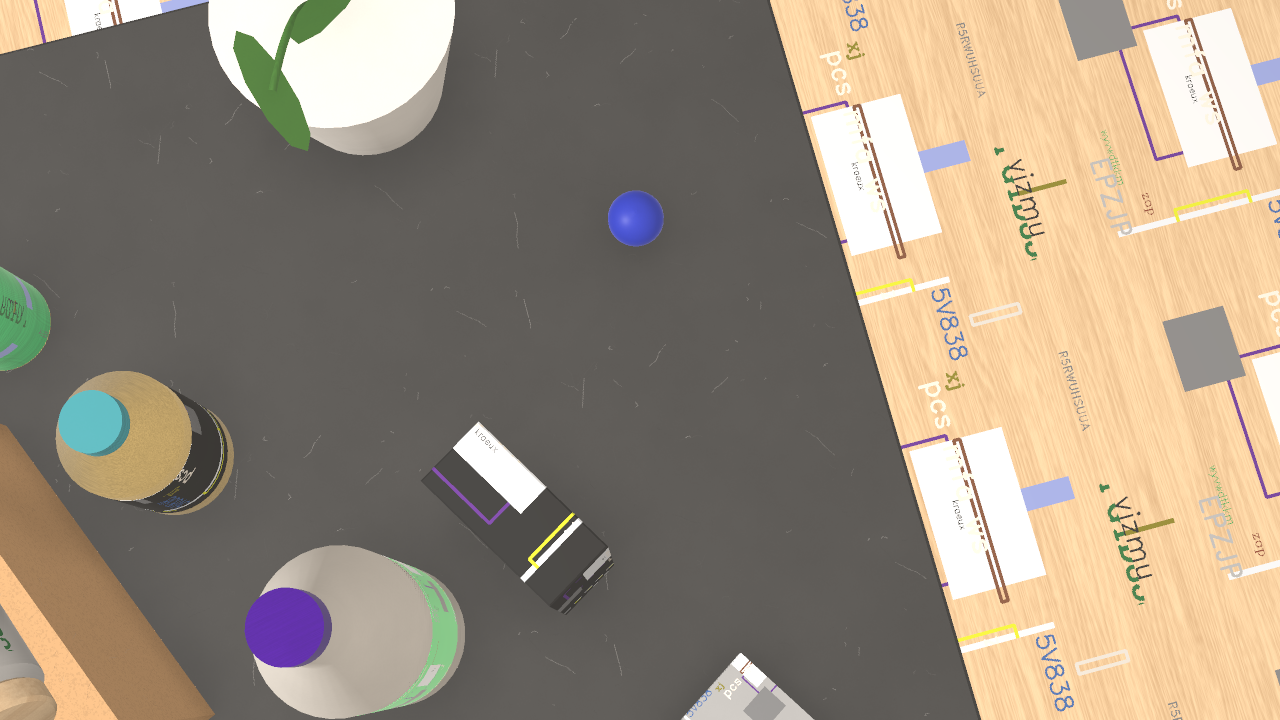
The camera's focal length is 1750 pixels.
State how much farther from the camera the point at column 27, row 485 is than the bottle near column 354, row 633. Report lengths in meters.
=> 0.204 meters.
Which is closer: the point at column 1011, row 424, the box near column 520, row 519?
=> The box near column 520, row 519.
Distance from camera: which is greater, the point at column 260, row 115 or the point at column 49, row 719?
=> The point at column 260, row 115 is more distant.
Give me the depth of the ball near column 635, row 218. Report lengths in meters.
=> I'd say 0.963 meters.
How much farther off is the point at column 63, row 8 than the point at column 720, row 207? Report lengths in meters.
=> The gap is 0.966 meters.
For this image, determine the depth of the point at column 582, row 579. Report lengths in meters.
=> Estimated at 0.830 meters.
dist the ball near column 635, row 218 to the box near column 520, row 519? Report lengths in meters.
=> Just about 0.231 meters.
